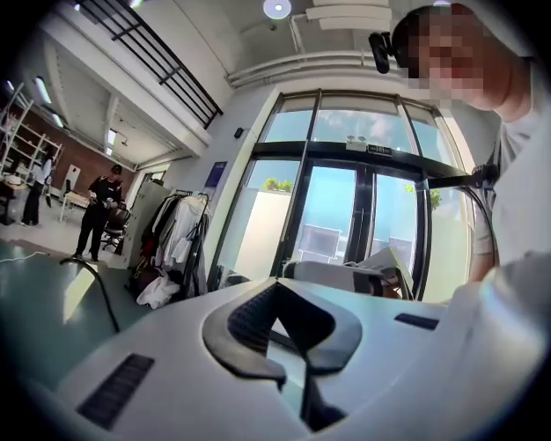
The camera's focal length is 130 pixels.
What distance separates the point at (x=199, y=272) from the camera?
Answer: 134.1 centimeters.
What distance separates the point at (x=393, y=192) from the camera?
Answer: 135.1 centimeters.
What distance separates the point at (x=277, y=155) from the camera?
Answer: 203.9 centimeters.
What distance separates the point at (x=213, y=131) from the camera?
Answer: 236.4 centimeters.
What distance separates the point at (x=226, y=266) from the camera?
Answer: 187.3 centimeters.
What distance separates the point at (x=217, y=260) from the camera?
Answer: 191.9 centimeters.
